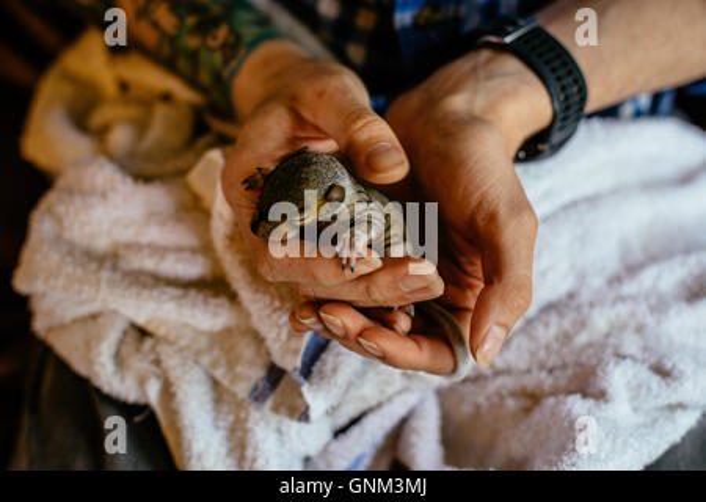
**Looking from the camera, how much further away is the wristwatch at column 548, row 74 than the baby squirrel at column 328, row 212, in cm?**
About 6.5cm further away.

**Is the spot at column 593, row 207 in excess of 91cm from the lens?**
no

**distance from camera to the spot at column 640, row 301, in cm?**
About 35.1cm.

